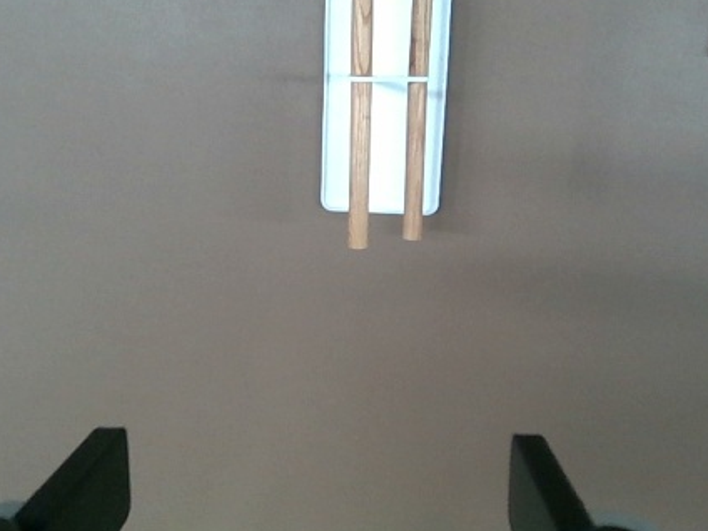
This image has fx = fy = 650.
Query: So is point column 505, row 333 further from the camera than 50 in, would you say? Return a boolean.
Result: False
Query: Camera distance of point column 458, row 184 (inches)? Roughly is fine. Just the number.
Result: 23
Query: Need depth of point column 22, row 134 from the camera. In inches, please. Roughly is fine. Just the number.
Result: 23
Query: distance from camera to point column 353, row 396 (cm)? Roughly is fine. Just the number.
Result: 65
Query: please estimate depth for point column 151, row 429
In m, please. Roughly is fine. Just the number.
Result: 0.67
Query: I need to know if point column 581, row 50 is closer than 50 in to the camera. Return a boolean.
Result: True
